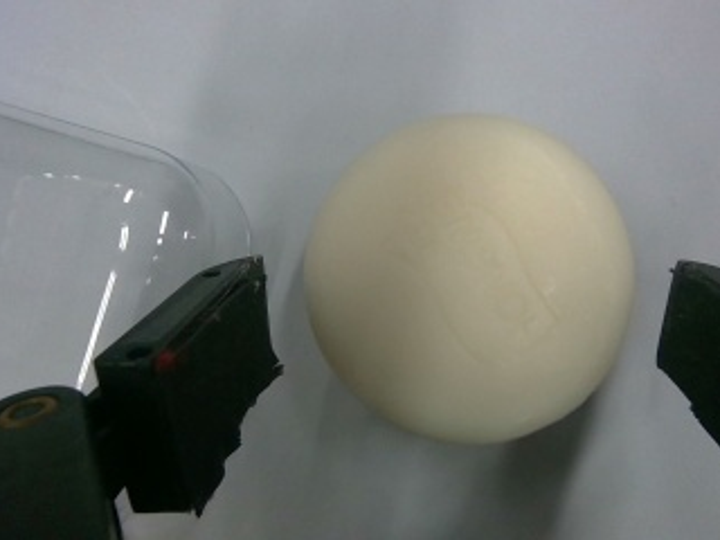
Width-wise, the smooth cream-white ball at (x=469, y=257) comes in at 6.2cm.
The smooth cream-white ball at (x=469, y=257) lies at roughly 9.0cm from the camera.
